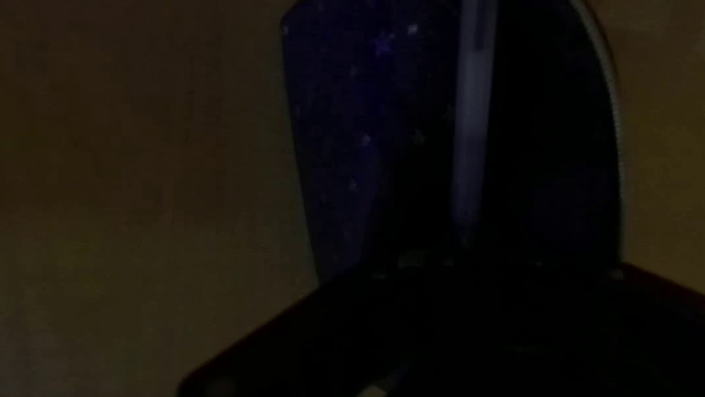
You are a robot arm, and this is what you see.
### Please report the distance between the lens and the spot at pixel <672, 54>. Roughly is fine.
0.25 m

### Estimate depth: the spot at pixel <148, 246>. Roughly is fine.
0.21 m

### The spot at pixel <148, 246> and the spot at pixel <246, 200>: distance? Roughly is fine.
0.05 m

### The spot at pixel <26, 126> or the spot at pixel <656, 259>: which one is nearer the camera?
The spot at pixel <26, 126>

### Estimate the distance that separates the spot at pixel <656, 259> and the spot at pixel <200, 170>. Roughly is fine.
0.26 m

